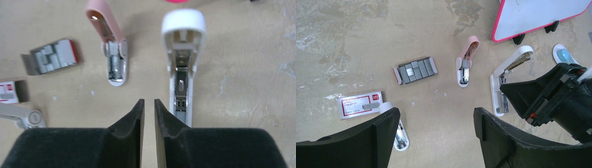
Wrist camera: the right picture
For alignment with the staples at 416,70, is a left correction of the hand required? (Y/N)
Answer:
Y
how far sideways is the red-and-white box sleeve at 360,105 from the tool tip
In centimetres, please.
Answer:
14.1 centimeters left
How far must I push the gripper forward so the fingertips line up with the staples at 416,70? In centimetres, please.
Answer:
14.6 centimeters
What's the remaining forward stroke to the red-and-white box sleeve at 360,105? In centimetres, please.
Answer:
6.7 centimeters
